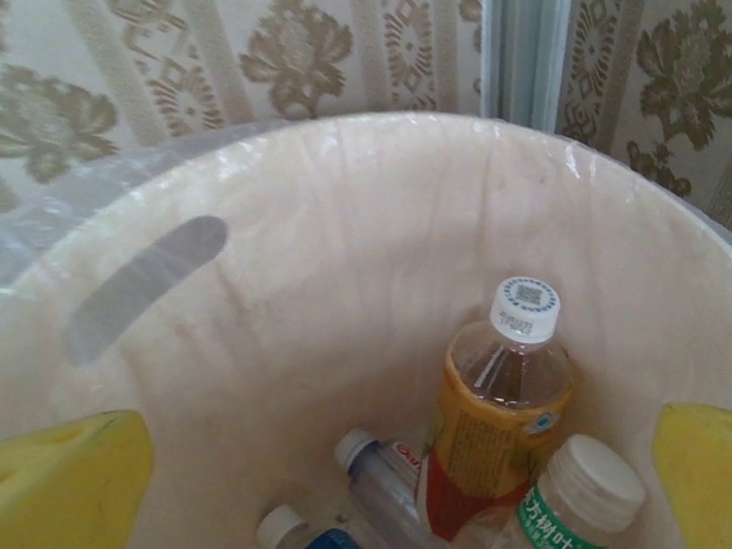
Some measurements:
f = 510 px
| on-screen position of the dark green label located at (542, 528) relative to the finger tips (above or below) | below |
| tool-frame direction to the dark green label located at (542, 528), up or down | down |
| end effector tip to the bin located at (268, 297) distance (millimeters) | 207 |
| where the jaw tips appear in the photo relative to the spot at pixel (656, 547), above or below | above |
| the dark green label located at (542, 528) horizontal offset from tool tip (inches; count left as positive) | -2.5 |
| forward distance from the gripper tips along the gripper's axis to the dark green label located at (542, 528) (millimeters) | 75 |
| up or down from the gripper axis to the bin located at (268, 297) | down |
